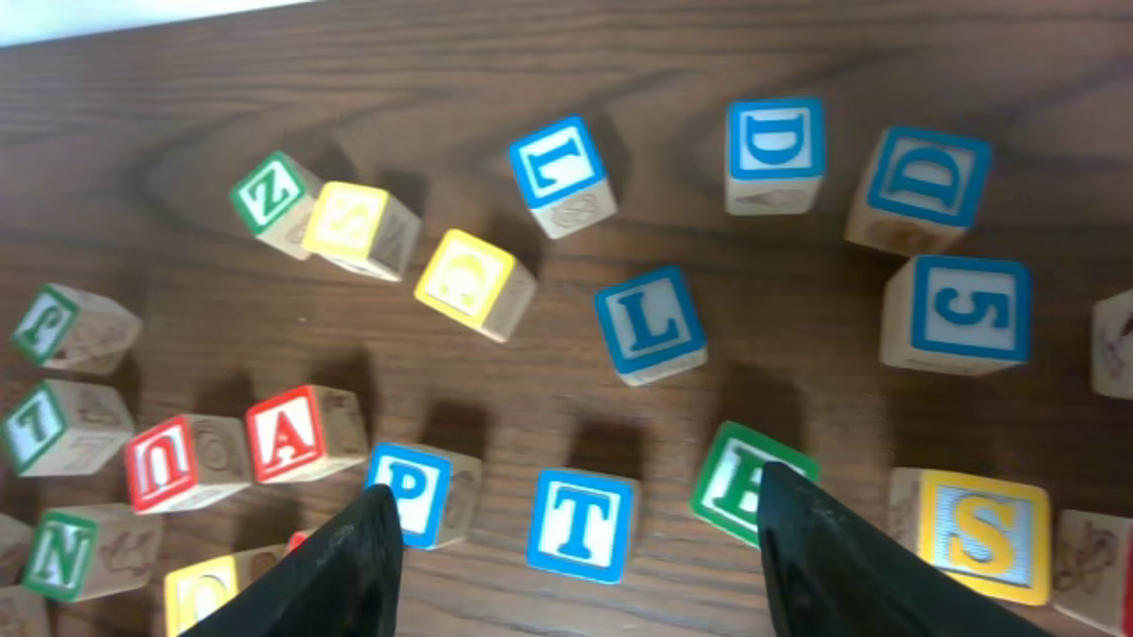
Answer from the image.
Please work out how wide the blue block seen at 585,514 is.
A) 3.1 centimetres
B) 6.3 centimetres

A

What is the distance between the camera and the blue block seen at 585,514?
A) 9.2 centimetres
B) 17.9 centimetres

B

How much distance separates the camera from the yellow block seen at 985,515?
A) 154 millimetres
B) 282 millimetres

A

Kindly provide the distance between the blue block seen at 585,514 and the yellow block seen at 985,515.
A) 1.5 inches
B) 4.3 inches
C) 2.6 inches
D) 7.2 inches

B

